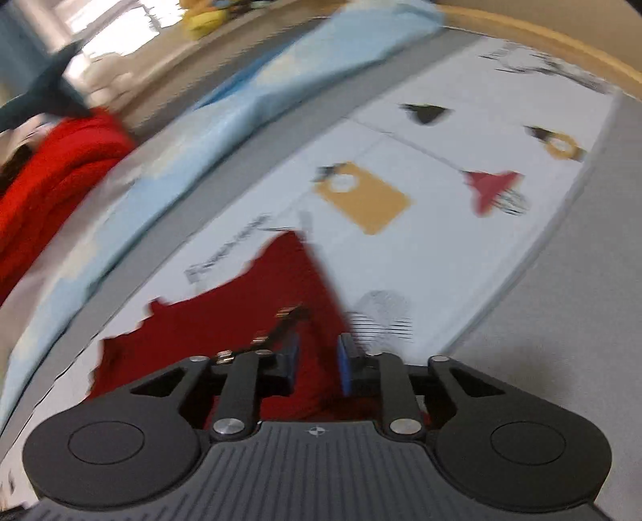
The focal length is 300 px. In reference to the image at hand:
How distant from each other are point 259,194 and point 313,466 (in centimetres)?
36.9

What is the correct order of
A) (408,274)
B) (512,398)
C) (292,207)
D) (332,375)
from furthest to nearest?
(292,207)
(408,274)
(332,375)
(512,398)

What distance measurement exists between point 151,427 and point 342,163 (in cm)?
35.1

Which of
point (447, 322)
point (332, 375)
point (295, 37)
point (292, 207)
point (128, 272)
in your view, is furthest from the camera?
point (295, 37)

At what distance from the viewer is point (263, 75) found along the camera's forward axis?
541 millimetres

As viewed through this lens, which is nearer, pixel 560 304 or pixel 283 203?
pixel 560 304

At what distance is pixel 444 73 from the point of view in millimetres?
393

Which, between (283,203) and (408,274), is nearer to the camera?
(408,274)

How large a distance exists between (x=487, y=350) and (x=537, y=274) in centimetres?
8.1

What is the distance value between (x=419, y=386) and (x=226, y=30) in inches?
47.13

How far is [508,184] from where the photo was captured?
0.840 feet

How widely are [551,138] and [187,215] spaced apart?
51.8cm

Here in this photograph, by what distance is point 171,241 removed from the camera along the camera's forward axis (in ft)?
1.337

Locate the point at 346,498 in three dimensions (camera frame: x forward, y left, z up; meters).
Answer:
(0.038, -0.005, -0.037)

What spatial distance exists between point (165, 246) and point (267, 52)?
0.725 metres

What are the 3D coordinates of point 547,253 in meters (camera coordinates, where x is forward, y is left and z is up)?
(0.208, -0.201, 0.014)

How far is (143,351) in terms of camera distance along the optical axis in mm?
298

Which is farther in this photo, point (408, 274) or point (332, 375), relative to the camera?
point (408, 274)

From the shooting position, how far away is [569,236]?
0.204 meters

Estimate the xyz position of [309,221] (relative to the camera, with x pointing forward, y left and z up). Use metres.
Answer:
(0.324, 0.009, 0.052)

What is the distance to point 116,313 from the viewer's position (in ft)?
1.255

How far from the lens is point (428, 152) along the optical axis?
0.315 m

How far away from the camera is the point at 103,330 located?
378mm
